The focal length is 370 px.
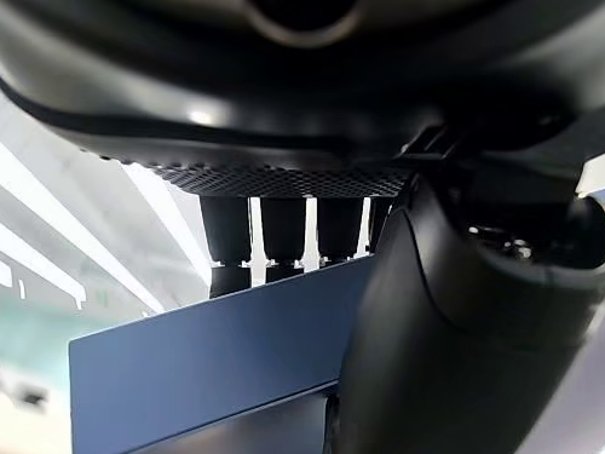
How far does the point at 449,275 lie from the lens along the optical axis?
53 millimetres

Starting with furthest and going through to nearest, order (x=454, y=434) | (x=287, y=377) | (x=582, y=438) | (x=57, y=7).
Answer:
(x=582, y=438), (x=287, y=377), (x=454, y=434), (x=57, y=7)

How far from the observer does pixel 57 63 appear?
0.049m

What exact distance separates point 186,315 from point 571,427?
16.4 centimetres

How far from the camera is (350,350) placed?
77mm

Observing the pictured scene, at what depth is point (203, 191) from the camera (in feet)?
0.320

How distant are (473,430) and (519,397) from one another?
11mm

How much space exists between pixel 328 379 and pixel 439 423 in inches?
1.39

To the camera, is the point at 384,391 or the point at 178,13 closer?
the point at 178,13

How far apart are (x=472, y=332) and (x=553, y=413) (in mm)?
119

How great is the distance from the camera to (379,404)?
0.067m

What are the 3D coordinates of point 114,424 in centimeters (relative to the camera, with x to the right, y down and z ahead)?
(-5.1, 5.4, 9.8)

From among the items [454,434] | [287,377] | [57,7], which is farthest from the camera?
[287,377]

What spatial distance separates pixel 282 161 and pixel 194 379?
65 millimetres

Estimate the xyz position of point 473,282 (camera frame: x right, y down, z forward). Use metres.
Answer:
(0.025, 0.008, 0.051)

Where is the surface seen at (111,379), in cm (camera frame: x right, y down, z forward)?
(-5.3, 4.3, 10.2)

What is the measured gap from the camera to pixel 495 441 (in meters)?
0.062

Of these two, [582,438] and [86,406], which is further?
[582,438]

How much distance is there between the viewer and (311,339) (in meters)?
0.100

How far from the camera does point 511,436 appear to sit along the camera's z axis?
2.41 inches

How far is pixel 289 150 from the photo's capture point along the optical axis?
0.065m

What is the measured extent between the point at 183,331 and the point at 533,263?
0.090 meters

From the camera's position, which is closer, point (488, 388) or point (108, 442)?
point (488, 388)
